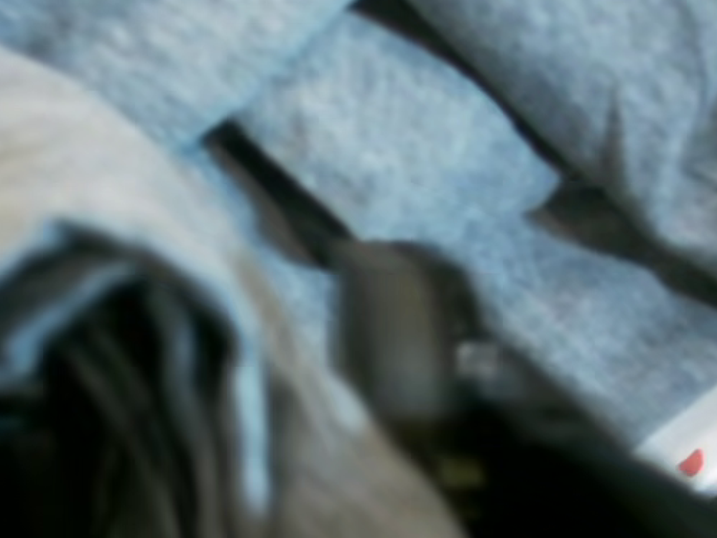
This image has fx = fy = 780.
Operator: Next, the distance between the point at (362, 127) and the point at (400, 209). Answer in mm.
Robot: 17 mm
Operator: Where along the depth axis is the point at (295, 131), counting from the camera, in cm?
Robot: 15.0 cm
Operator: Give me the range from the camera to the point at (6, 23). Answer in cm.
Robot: 13.1 cm
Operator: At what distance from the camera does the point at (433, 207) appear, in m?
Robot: 0.162 m
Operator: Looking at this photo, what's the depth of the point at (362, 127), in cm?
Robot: 15.6 cm
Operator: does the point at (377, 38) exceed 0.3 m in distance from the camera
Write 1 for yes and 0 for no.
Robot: 0
